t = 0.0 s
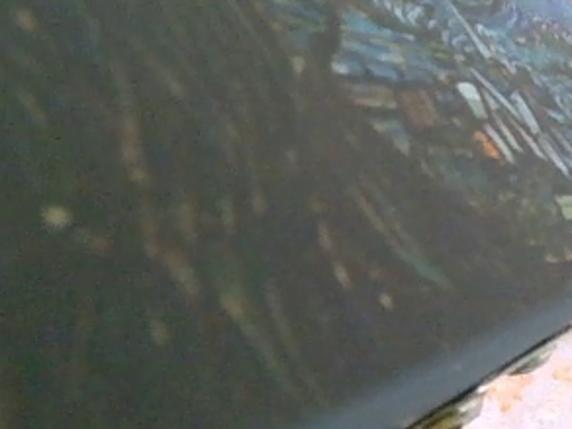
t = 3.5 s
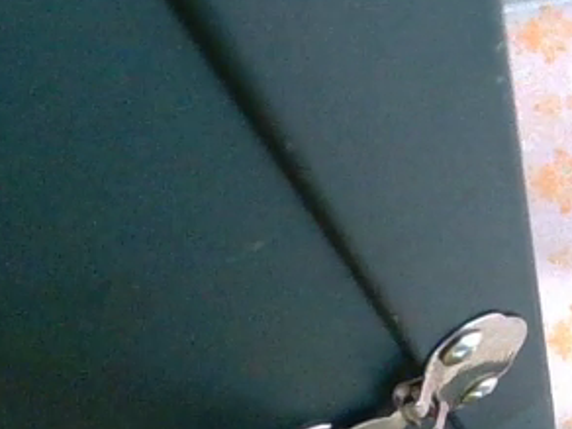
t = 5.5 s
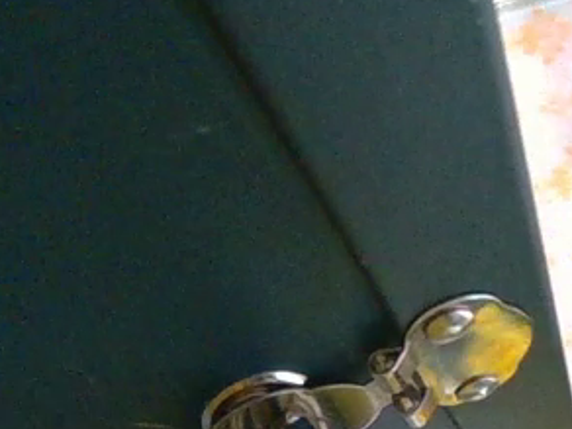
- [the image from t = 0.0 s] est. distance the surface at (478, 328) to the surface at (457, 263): 0.7 centimetres
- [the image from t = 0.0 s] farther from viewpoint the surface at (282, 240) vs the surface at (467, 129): the surface at (467, 129)
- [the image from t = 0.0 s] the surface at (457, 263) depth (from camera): 7.4 centimetres
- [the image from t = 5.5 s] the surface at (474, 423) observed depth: 12.4 centimetres
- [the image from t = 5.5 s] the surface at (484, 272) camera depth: 9.0 centimetres
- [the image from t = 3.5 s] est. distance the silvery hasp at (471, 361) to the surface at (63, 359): 6.2 centimetres
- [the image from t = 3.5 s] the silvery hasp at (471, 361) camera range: 10.4 centimetres
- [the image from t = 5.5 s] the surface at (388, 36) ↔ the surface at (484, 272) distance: 3.7 centimetres
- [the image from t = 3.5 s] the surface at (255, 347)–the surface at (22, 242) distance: 2.9 centimetres
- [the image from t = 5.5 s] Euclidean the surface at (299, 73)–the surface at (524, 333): 5.5 centimetres
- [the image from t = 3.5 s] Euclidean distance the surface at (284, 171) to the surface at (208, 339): 1.8 centimetres
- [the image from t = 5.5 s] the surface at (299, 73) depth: 6.4 centimetres
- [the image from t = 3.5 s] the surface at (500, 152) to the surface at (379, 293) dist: 1.9 centimetres
